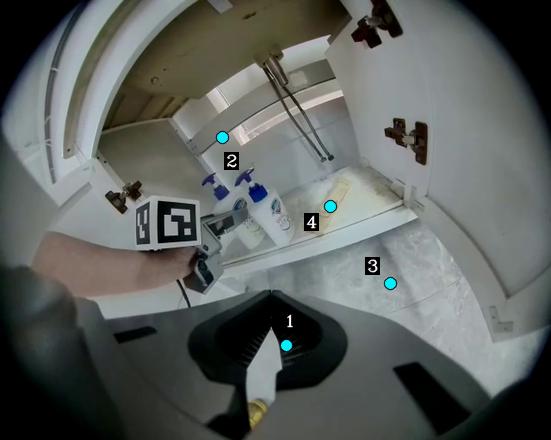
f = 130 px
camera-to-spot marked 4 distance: 0.278 m
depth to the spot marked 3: 0.281 m
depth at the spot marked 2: 0.474 m
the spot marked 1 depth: 0.083 m
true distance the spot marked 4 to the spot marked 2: 0.516 m
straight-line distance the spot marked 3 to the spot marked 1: 0.384 m
